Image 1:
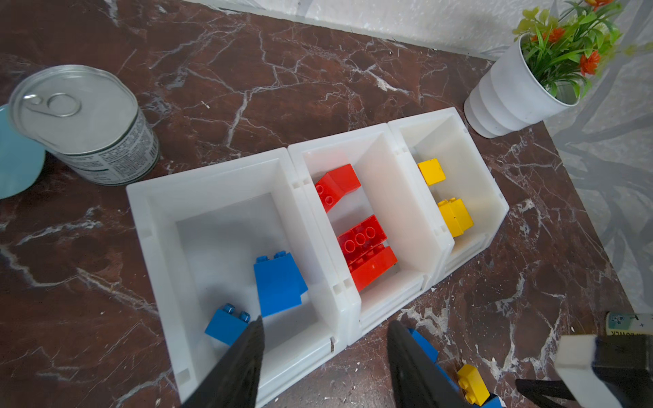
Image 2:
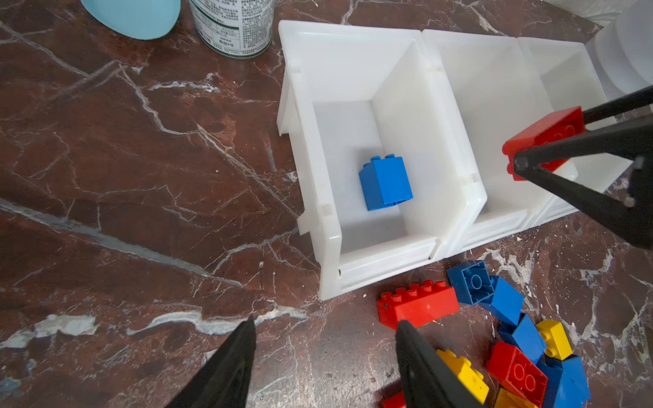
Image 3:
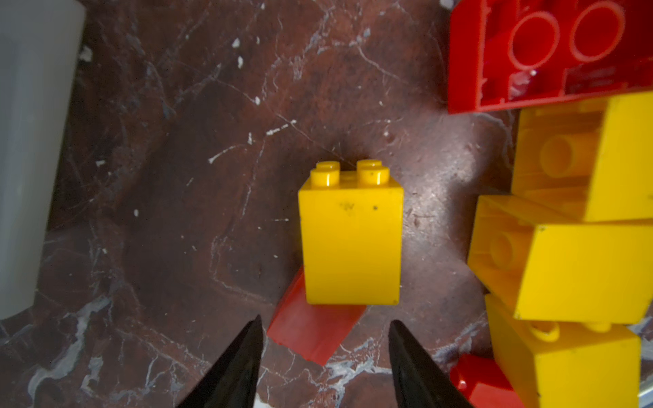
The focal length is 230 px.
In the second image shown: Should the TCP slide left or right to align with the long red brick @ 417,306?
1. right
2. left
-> 1
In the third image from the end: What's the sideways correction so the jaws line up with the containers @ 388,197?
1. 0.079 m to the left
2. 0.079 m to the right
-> 2
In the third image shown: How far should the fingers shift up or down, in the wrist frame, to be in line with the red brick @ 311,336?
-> 0.010 m down
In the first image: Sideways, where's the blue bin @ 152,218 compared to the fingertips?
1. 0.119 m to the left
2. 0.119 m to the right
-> 1
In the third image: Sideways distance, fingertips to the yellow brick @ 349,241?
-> 0.009 m to the right
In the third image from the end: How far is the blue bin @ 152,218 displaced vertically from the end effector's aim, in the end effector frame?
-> 0.007 m up
